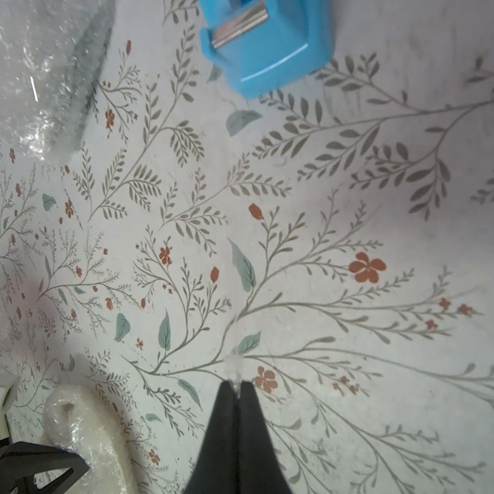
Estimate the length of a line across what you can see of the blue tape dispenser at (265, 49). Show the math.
True span ≈ 5.7 cm
Edge pixels: (202, 49), (333, 49)
Apparent span = 333 - 202 = 131 px
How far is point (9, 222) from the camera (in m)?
0.381
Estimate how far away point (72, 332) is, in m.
0.318
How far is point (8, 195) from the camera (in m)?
0.370
